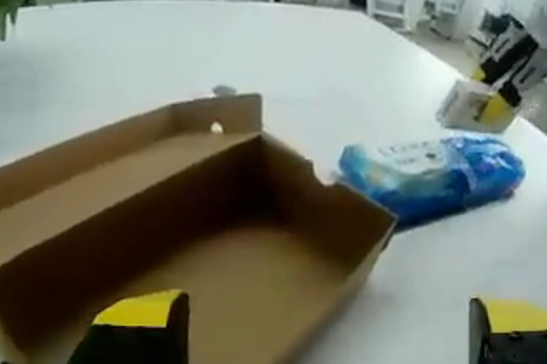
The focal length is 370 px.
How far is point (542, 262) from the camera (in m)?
0.406
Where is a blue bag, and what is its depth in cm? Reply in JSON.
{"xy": [437, 177], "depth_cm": 40.4}
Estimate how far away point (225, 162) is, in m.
0.320
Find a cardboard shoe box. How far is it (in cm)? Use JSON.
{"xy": [172, 198], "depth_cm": 28.1}
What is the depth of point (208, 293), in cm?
28.4
